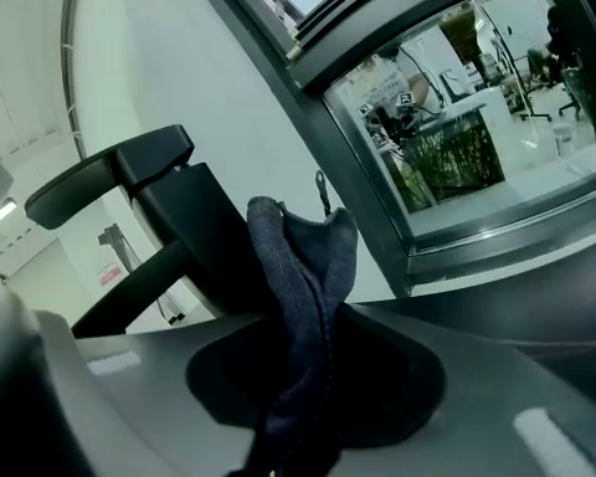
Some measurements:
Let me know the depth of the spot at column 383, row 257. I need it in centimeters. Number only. 42.0
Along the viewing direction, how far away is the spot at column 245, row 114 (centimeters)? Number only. 26.2
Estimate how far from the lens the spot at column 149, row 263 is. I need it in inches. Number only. 3.1
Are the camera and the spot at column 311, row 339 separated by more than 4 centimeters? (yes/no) yes
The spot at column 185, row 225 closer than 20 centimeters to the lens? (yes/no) yes
